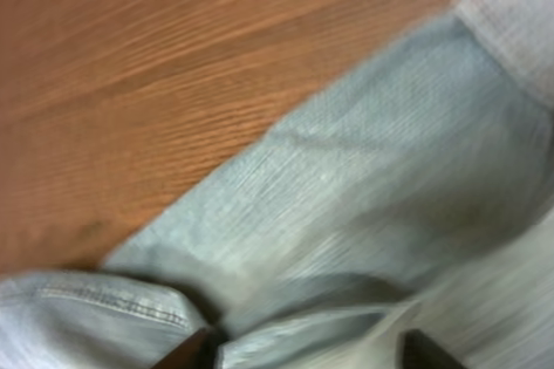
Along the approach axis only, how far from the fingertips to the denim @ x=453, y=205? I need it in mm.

about 97 millimetres

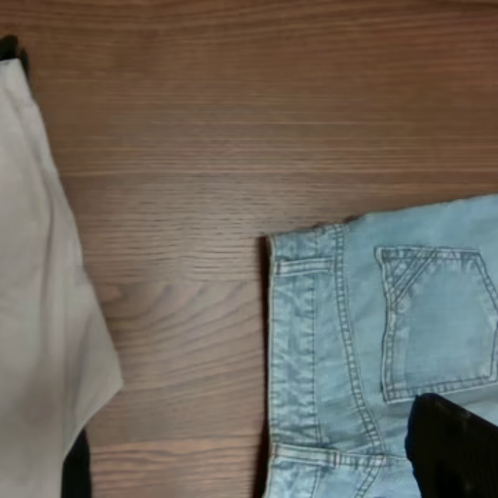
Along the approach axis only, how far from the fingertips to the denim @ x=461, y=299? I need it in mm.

about 274 millimetres

